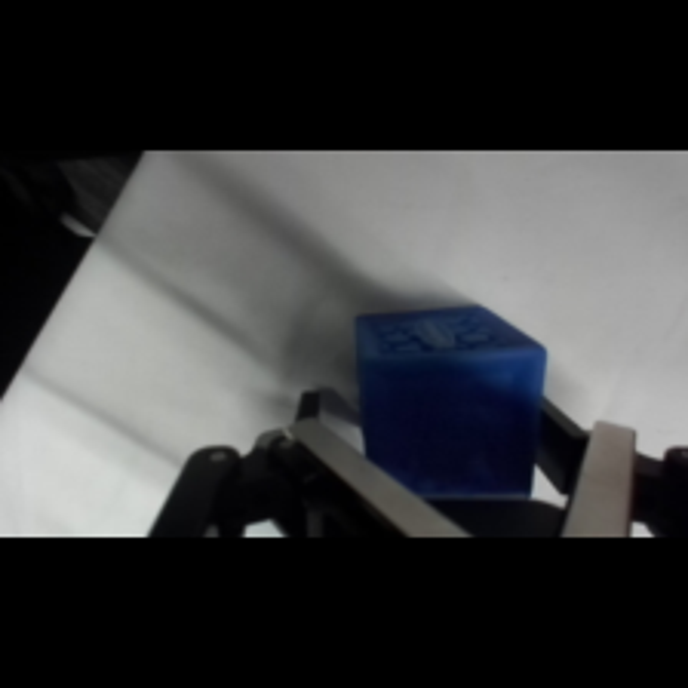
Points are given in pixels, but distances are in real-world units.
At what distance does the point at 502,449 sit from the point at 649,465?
0.122ft

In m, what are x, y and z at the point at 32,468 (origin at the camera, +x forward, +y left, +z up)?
(0.179, 0.151, -0.058)

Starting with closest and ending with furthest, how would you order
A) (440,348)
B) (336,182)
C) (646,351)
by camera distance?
(440,348) → (336,182) → (646,351)

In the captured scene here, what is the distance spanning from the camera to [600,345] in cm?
16.0

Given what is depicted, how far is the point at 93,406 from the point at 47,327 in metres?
0.039

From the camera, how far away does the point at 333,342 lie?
15.9cm

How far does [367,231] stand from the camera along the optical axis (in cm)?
14.5

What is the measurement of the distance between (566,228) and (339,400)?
116mm

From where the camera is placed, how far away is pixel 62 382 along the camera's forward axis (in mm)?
165

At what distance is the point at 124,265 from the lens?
0.490 ft

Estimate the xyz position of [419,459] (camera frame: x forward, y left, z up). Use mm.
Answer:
(120, -24, -36)

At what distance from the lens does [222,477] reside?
9.2cm

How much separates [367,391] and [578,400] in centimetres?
11.4

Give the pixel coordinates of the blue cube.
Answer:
(449, 403)

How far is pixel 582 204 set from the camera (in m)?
0.142

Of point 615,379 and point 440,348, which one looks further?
point 615,379

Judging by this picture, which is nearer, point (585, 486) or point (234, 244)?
point (585, 486)

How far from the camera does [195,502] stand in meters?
0.083
